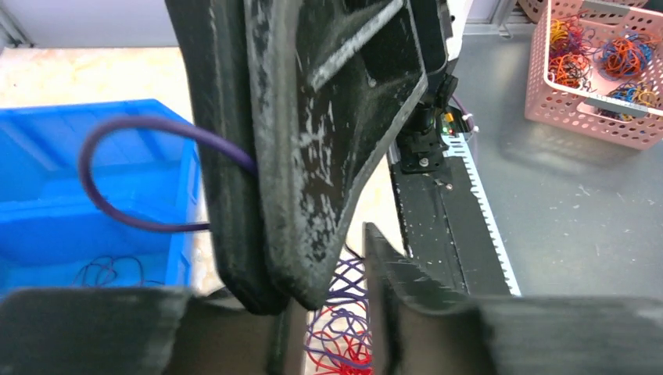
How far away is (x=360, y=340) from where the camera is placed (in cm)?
38.1

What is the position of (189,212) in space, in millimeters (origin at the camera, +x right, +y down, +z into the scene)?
(-184, 31, 421)

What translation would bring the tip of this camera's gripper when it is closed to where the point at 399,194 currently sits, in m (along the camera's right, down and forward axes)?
(0.092, -0.009, 0.345)

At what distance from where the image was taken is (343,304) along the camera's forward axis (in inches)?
15.98

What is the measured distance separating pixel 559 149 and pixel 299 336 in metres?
0.594

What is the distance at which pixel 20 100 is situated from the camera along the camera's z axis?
57.6 cm

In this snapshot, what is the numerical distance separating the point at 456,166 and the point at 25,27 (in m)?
0.893

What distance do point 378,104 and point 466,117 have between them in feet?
1.744

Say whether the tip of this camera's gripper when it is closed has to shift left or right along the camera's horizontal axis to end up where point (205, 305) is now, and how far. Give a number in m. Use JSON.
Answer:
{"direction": "left", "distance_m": 0.016}

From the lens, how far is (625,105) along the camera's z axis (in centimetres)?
48.5

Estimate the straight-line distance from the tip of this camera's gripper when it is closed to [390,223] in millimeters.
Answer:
328

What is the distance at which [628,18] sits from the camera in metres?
0.633

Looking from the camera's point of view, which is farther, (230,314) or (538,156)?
(538,156)

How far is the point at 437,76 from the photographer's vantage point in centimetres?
43.3

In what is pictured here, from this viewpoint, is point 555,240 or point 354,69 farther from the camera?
point 555,240

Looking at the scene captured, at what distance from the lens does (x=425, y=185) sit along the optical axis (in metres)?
0.503

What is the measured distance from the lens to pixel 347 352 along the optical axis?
377 millimetres

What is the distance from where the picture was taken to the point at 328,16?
0.247ft

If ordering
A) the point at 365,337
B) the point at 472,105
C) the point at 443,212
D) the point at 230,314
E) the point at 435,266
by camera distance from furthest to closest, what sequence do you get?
the point at 472,105 > the point at 443,212 > the point at 435,266 > the point at 365,337 > the point at 230,314

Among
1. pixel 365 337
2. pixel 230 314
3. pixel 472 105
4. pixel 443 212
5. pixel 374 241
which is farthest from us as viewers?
pixel 472 105

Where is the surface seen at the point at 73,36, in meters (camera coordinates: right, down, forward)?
(-0.558, -0.321, 0.707)

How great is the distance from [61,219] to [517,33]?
2.835 feet

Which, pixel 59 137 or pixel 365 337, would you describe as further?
pixel 59 137

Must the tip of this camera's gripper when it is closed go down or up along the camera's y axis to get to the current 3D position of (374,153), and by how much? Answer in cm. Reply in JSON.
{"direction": "up", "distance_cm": 2.8}

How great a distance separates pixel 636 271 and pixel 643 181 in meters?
0.166

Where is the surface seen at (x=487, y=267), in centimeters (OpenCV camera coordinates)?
(19.3, 10.3, 43.2)

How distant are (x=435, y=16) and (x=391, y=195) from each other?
0.402 metres
